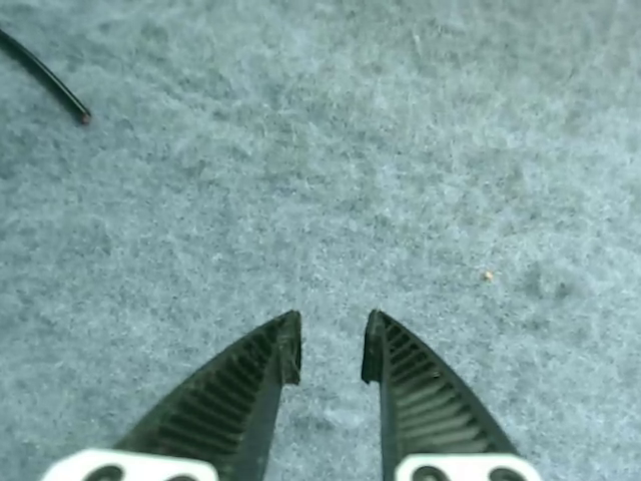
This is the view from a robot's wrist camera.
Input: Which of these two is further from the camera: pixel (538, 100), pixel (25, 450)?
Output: pixel (538, 100)
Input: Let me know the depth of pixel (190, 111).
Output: 16.0 centimeters
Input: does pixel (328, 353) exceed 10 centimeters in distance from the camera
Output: yes
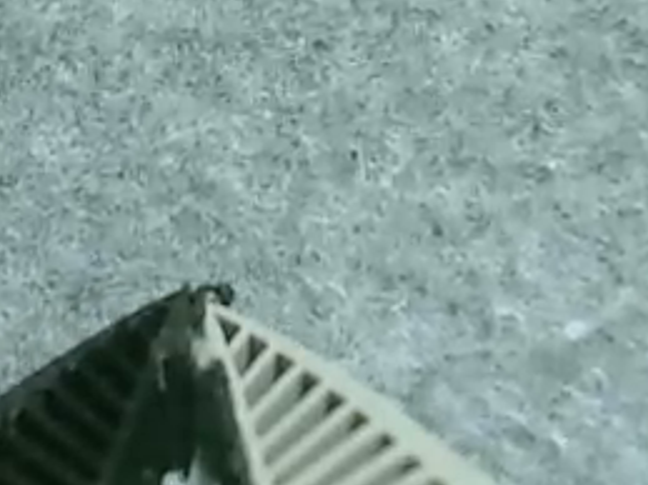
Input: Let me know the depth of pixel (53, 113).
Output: 19.3 centimeters
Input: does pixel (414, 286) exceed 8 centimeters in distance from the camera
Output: yes
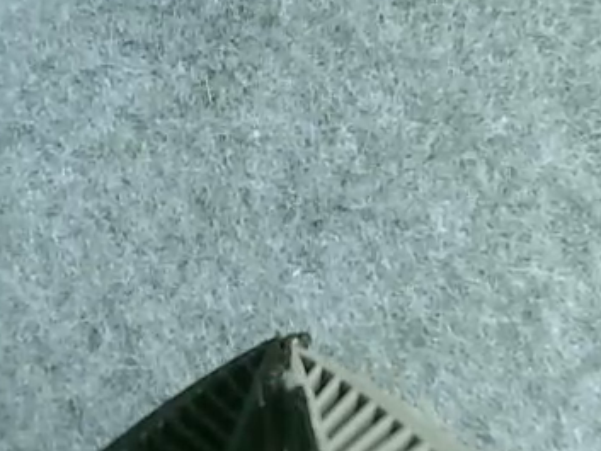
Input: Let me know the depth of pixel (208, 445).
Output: 10.6 centimeters
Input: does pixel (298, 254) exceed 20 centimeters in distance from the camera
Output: no
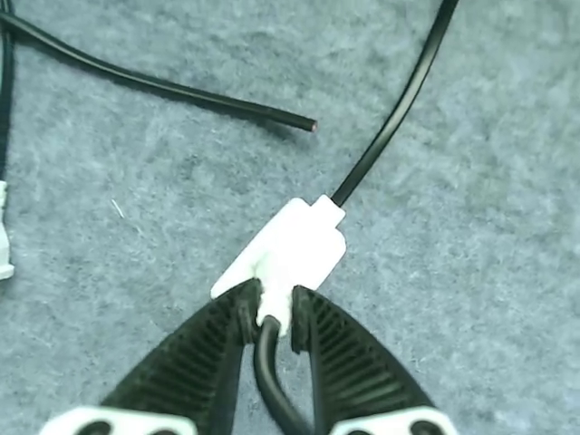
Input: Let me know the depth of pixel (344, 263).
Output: 16.2 centimeters
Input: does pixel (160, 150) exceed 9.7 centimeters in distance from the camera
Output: yes
